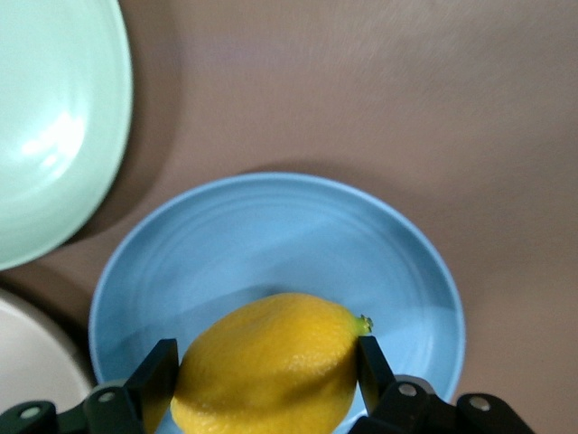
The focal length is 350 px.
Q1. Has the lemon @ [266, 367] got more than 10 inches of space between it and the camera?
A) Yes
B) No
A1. B

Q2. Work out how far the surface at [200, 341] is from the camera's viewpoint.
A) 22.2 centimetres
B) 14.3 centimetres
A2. B

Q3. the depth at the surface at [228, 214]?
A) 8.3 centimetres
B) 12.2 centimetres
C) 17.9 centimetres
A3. C

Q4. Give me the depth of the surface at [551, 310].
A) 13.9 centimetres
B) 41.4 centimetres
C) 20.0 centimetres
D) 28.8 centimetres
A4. C

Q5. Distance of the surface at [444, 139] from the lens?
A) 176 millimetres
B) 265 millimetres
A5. A

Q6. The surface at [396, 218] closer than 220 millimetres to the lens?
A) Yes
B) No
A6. A

